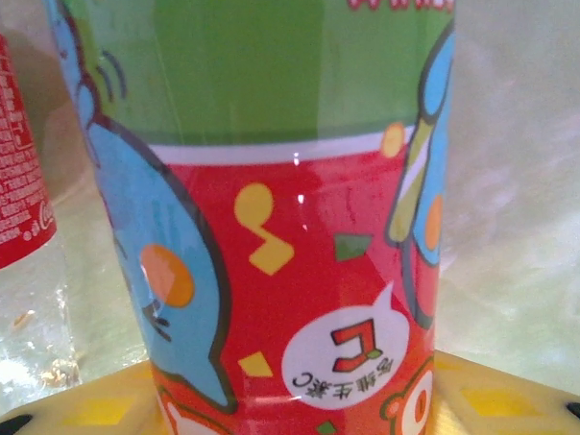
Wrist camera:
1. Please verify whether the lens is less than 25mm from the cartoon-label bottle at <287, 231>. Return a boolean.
false
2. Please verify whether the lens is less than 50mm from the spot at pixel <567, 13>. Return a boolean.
false
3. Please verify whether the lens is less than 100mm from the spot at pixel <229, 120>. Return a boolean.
true
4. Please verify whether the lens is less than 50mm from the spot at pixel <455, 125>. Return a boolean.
false
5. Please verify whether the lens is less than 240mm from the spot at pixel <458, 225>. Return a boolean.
true
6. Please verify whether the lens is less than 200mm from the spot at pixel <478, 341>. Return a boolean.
true
